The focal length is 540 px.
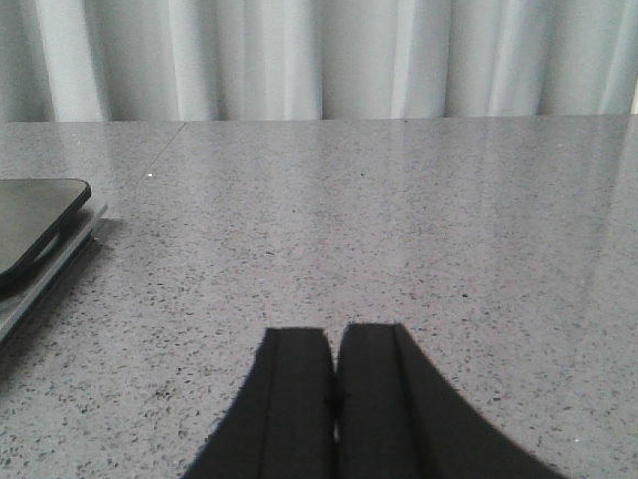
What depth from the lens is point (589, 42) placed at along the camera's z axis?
2.196 ft

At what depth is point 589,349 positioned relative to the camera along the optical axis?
27.0 cm

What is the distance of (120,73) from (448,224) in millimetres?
483

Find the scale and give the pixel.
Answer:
(21, 244)

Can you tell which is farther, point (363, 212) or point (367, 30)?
point (367, 30)

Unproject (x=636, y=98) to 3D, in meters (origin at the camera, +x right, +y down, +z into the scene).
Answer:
(0.404, -0.180, 0.691)

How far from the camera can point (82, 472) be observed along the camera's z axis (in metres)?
0.208

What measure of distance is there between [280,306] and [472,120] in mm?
467

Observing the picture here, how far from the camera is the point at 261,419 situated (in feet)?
0.269

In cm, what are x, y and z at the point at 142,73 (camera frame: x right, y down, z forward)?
(-22.4, -21.0, 68.9)

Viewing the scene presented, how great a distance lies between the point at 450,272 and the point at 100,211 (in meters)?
0.236

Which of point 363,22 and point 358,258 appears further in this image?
point 363,22

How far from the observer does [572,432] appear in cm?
22.3

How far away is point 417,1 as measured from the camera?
638 mm

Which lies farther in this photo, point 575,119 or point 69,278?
point 575,119

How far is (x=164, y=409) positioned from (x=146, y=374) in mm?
27

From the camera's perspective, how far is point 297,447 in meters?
0.077

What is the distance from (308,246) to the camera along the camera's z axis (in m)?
0.371
